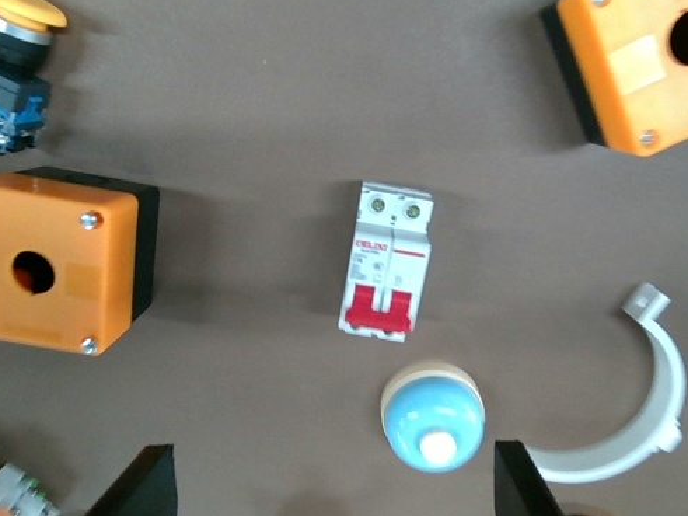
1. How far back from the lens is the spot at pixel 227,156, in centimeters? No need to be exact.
31 cm
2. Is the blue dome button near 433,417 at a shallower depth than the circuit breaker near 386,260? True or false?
false
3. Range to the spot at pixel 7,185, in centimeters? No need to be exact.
26 cm
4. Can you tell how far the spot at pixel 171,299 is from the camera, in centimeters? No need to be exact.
34 cm
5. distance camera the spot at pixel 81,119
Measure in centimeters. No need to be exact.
31 cm
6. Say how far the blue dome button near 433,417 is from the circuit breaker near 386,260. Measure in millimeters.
110 mm
